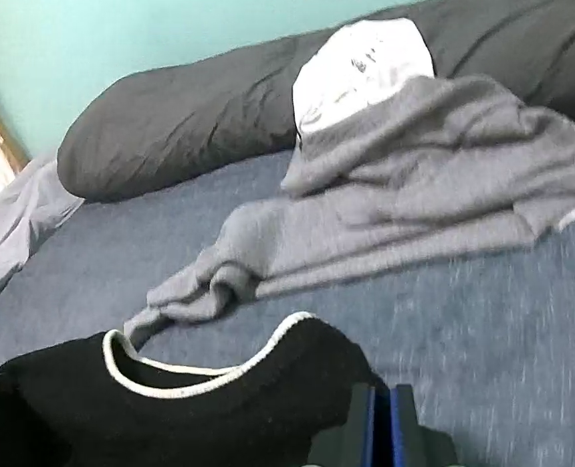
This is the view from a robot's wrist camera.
[INFO] more distant: the spot at [194, 290] or the spot at [388, 61]: spot at [388, 61]
[INFO] estimated depth of the spot at [81, 427] (inches): 8.7
[INFO] camera-nearest of the spot at [323, 79] and the spot at [430, 350]: spot at [430, 350]
[INFO] depth reading for the spot at [346, 53] (inches): 24.9
[INFO] the spot at [81, 427] → the spot at [388, 61] length (inches): 23.5
